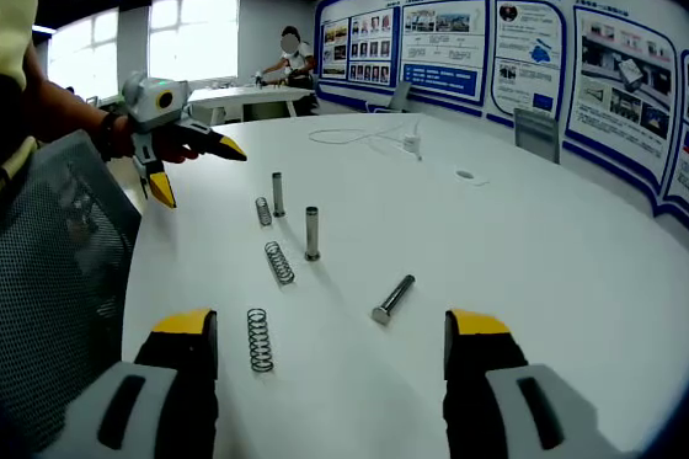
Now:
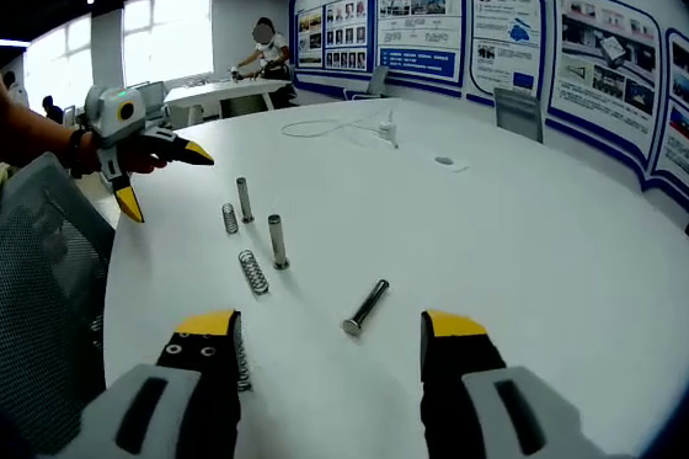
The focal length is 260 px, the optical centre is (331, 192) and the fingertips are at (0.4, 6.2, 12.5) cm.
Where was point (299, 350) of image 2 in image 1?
[326, 337]
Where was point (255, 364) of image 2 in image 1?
[279, 351]
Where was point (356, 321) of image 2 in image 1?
[385, 309]
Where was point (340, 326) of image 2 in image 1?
[368, 315]
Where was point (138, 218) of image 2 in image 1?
[170, 202]
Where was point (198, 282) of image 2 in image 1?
[226, 269]
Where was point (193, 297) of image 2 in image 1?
[215, 285]
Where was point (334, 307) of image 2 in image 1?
[363, 298]
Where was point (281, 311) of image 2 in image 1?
[307, 301]
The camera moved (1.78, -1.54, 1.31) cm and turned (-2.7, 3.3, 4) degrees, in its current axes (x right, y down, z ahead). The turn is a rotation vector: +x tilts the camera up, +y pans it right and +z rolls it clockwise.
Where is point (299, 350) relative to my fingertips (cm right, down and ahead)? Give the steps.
Match in image 1: (326, 337)
Lens distortion: too large to triangulate
Estimated depth ~ 17.0 cm
Right of the camera ~ -2.4 cm
Down from the camera ~ 11.9 cm
Offset = (right, down, depth) - fingertips = (-2.4, 11.9, 17.0) - (0.4, 6.2, 12.5) = (-2.8, 5.7, 4.5) cm
Would closing now pinch that exact spot? no
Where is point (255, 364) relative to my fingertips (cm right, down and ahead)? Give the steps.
Match in image 1: (279, 351)
Lens distortion: too large to triangulate
Estimated depth ~ 15.6 cm
Right of the camera ~ -5.7 cm
Down from the camera ~ 12.7 cm
Offset = (right, down, depth) - fingertips = (-5.7, 12.7, 15.6) - (0.4, 6.2, 12.5) = (-6.1, 6.5, 3.1) cm
Would closing now pinch that exact spot? no
